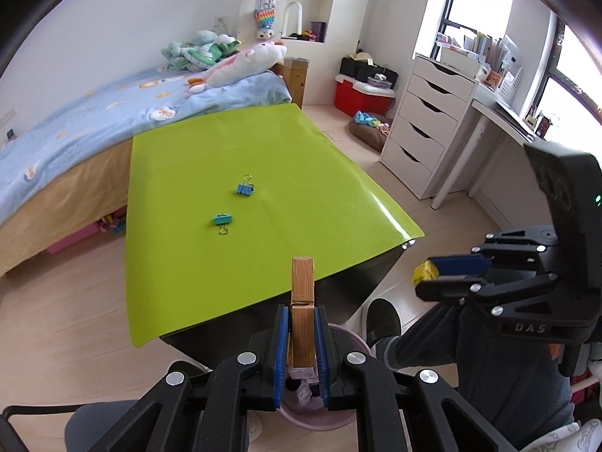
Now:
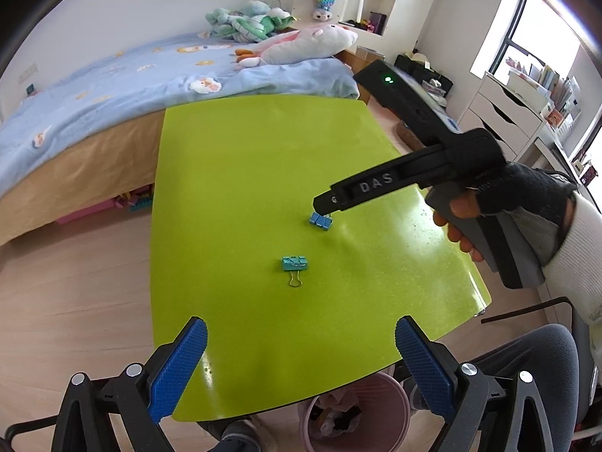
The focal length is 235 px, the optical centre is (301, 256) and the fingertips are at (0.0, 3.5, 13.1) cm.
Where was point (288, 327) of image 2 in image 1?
[218, 261]
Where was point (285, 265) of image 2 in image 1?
[216, 220]
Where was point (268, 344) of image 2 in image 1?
[202, 273]
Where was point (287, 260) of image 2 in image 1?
[217, 217]
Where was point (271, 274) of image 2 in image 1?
[207, 229]
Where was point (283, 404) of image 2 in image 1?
[215, 318]
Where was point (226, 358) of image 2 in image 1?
[172, 287]
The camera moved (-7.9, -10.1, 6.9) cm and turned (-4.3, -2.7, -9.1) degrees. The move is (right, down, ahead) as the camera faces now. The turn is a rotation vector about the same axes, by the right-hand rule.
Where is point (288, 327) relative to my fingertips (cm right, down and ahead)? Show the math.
In image 1: (218, 261)
Lens distortion: small
With the camera's turn undone = (218, 261) rotated by (4.3, 2.7, 9.1) degrees = (232, 231)
Shift in y = 231 - 327 = -96 px
Pixels from centre = 231 - 256 = -25 px
Depth = (focal length * move down - pixels from centre * move ahead) / shift = (235 * (-10.1) - (-25) * 6.9) / (-96) = (-2373.5 - (-172.5)) / (-96) = -2201 / (-96) = 22.9 cm
Right of the camera: about -1.3 cm
Down from the camera: about 7.2 cm
From the fingertips = (right, down, depth) - fingertips = (-1.3, 7.2, 22.9) - (0.0, 3.5, 13.1) = (-1.3, 3.7, 9.8) cm
Between the fingers? no
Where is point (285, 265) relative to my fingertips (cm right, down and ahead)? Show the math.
In image 1: (216, 220)
Lens distortion: small
With the camera's turn undone = (216, 220) rotated by (4.3, 2.7, 9.1) degrees = (235, 190)
Shift in y = 190 - 265 = -75 px
Pixels from centre = 190 - 256 = -66 px
Depth = (focal length * move down - pixels from centre * move ahead) / shift = (235 * (-10.1) - (-66) * 6.9) / (-75) = (-2373.5 - (-455.4)) / (-75) = -1918.1 / (-75) = 25.6 cm
Right of the camera = (x - centre x) * depth / focal length = (285 - 301) * 25.6 / 235 = -1.7 cm
Down from the camera = (y - centre y) * depth / focal length = (265 - 256) * 25.6 / 235 = 1.0 cm
From the fingertips = (right, down, depth) - fingertips = (-1.7, 1.0, 25.6) - (0.0, 3.5, 13.1) = (-1.7, -2.5, 12.5) cm
Between the fingers? no
